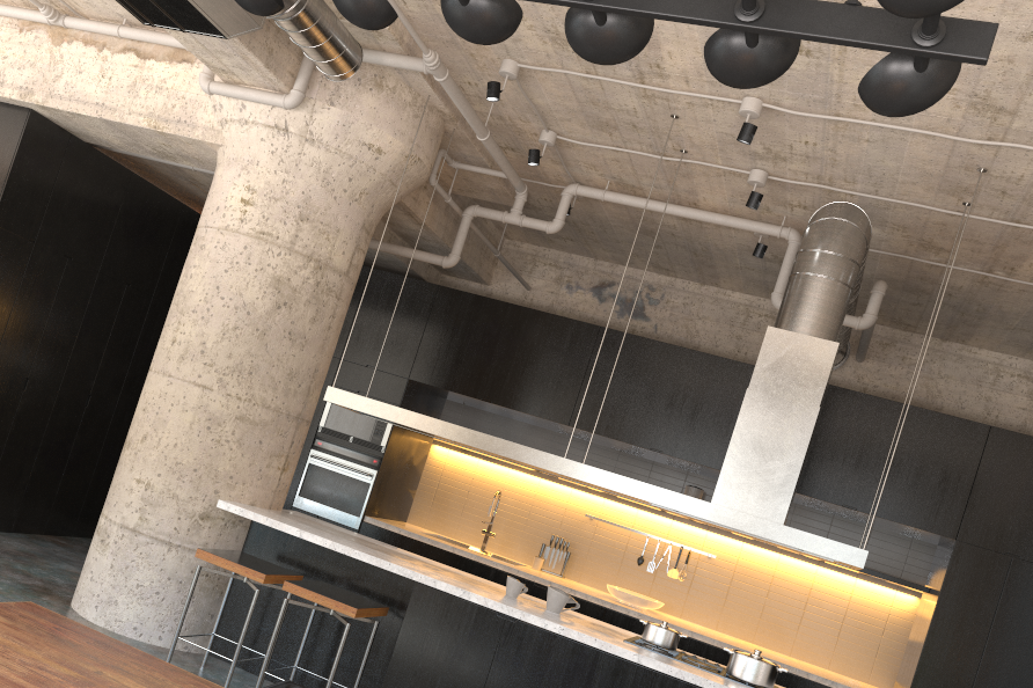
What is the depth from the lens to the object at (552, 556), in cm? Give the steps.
Opposite edges: (559, 536), (548, 573)
True size across the line of sight ≈ 33.4 cm
Apparent size = sqrt((559 - 548)^2 + (573 - 536)^2) = 39 px
Focal length ≈ 1030 px
Distance = focal length * true size / apparent size = 1030 * 33.4 / 39 = 882.1 cm
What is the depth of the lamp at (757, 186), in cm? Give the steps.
Opposite edges: (760, 168), (750, 208)
True size across the line of sight ≈ 24.5 cm
Apparent size = sqrt((760 - 750)^2 + (208 - 168)^2) = 41 px
Distance = focal length * true size / apparent size = 1030 * 24.5 / 41 = 615.5 cm
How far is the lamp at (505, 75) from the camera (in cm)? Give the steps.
Opposite edges: (515, 60), (488, 101)
True size across the line of sight ≈ 27.1 cm
Apparent size = sqrt((515 - 488)^2 + (101 - 60)^2) = 49 px
Distance = focal length * true size / apparent size = 1030 * 27.1 / 49 = 569.7 cm
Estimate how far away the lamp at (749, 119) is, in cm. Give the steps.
Opposite edges: (753, 96), (742, 143)
True size across the line of sight ≈ 24.3 cm
Apparent size = sqrt((753 - 742)^2 + (143 - 96)^2) = 48 px
Distance = focal length * true size / apparent size = 1030 * 24.3 / 48 = 521.4 cm
